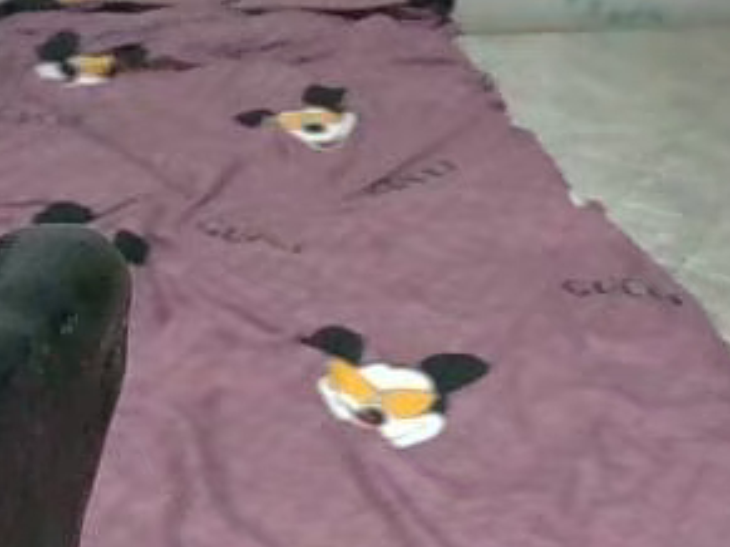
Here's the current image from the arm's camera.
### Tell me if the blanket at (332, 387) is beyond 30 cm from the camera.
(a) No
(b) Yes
(b)

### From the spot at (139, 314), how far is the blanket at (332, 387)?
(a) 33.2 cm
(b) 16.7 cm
(b)

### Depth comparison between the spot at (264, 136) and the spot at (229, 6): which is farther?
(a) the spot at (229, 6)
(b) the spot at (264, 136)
(a)

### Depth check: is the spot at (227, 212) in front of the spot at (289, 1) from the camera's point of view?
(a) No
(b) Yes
(b)

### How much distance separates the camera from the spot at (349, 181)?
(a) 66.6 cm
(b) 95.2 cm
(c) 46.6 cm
(b)

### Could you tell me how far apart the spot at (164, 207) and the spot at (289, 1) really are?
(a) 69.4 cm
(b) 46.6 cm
(b)

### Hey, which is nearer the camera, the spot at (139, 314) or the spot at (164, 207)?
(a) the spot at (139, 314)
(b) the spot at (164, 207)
(a)

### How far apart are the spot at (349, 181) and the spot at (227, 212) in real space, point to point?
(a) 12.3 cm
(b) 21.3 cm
(a)

